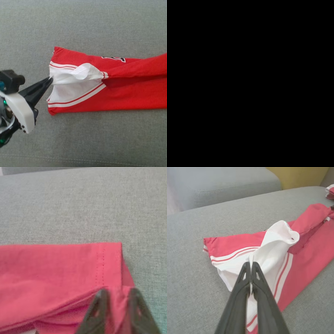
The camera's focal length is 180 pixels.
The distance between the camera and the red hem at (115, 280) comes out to 11cm.
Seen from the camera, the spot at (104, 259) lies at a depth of 12cm.
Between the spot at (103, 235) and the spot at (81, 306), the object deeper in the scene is the spot at (103, 235).
